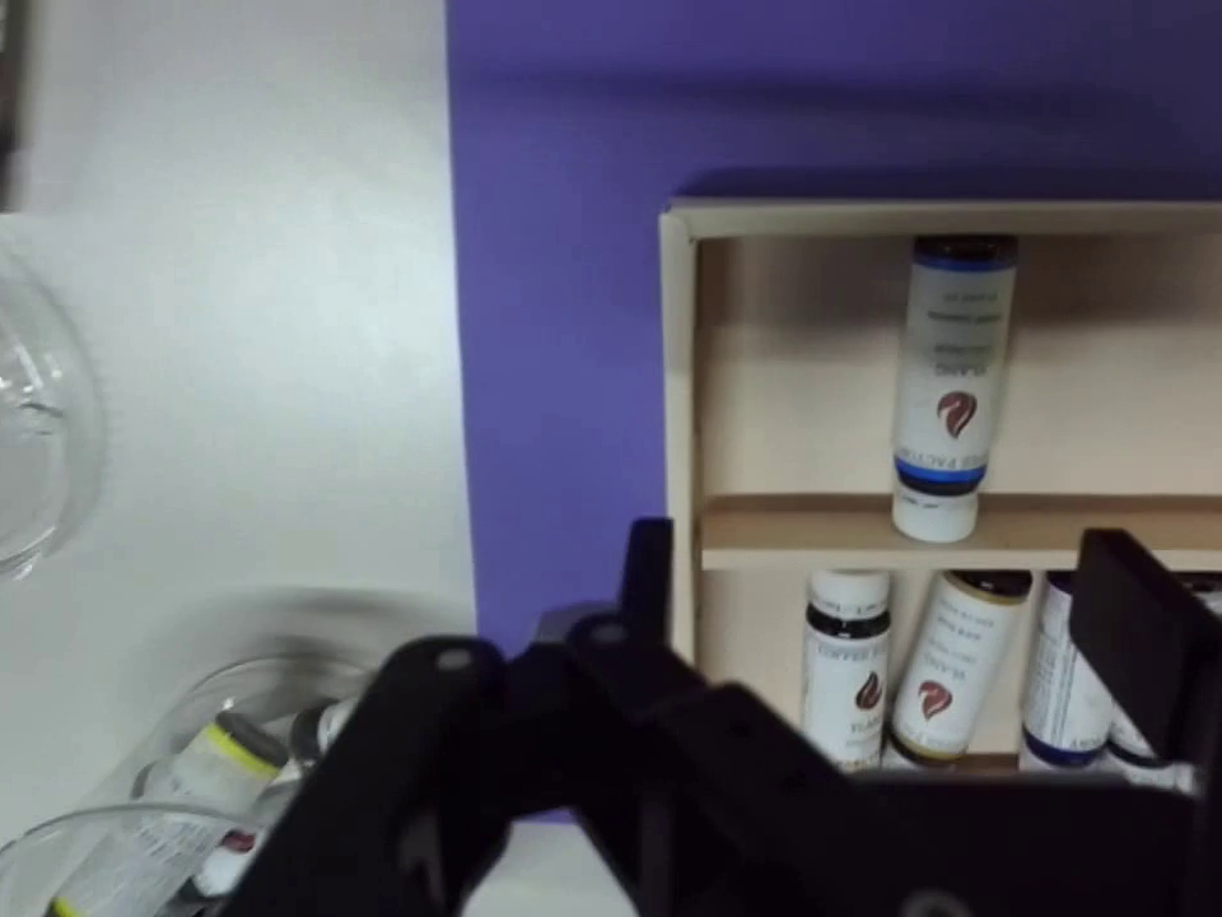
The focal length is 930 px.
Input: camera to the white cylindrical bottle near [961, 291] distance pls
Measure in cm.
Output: 22 cm
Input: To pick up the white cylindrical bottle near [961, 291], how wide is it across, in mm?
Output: 25 mm
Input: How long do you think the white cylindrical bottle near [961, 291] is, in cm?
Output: 8 cm
